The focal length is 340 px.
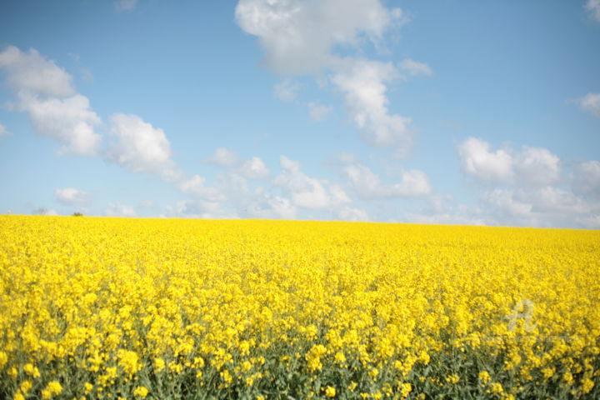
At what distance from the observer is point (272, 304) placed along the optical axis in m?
6.90

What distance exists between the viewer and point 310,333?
539 cm

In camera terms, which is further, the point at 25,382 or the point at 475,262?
the point at 475,262

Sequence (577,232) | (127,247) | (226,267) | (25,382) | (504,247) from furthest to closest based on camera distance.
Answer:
(577,232) → (504,247) → (127,247) → (226,267) → (25,382)

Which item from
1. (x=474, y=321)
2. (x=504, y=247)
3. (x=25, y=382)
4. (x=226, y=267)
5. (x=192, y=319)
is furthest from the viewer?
(x=504, y=247)

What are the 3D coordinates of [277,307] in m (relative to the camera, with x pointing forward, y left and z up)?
(6.45, 0.43, -2.03)

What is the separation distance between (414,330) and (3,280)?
8154mm

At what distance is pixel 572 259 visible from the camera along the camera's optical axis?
1606cm

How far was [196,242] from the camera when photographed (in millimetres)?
16734

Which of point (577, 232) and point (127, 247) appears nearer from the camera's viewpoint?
point (127, 247)

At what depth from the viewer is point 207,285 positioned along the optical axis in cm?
866

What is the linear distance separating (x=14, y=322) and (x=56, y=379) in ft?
6.24

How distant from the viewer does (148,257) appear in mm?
10781

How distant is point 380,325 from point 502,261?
11.7 metres

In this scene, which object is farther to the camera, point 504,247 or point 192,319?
point 504,247

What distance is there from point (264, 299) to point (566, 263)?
48.4 ft

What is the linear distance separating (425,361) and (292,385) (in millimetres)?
2243

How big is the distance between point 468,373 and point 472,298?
3.48m

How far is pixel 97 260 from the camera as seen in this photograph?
8359 mm

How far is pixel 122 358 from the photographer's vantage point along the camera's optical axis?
4.11 metres

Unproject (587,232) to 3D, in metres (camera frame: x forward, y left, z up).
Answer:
(44.56, -37.21, -4.27)

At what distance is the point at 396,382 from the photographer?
4852 millimetres

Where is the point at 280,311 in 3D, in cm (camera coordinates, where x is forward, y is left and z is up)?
(678, 39, -219)
